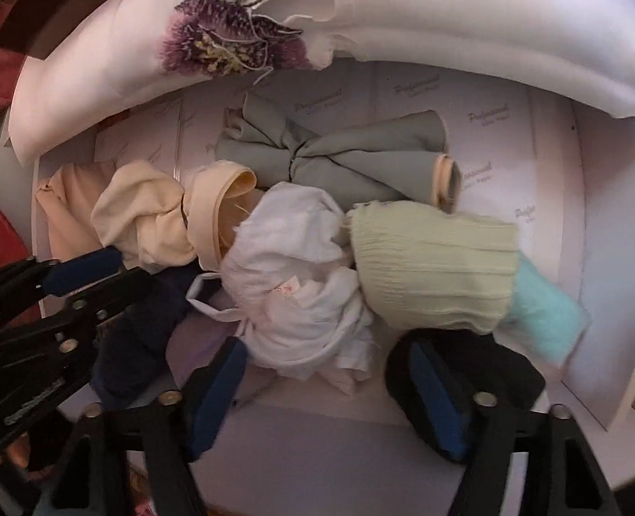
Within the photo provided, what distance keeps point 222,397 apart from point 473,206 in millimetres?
195

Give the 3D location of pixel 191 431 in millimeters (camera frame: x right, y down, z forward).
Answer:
(-35, 48, 62)

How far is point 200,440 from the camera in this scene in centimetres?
6.3

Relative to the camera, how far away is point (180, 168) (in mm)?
240

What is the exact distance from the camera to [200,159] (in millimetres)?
234

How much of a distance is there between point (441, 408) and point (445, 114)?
0.198 m

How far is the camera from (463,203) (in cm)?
18.3

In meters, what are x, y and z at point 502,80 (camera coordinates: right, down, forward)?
(0.150, -0.146, 0.160)

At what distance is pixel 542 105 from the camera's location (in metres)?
0.153

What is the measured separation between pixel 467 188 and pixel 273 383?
0.214 metres

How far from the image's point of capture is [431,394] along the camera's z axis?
89mm

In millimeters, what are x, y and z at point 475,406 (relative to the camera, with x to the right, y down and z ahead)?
(48, 45, 68)

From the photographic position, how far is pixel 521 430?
0.056m

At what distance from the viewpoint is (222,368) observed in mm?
90

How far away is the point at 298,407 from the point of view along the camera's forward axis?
7.96 inches

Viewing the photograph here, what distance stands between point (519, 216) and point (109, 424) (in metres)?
0.256
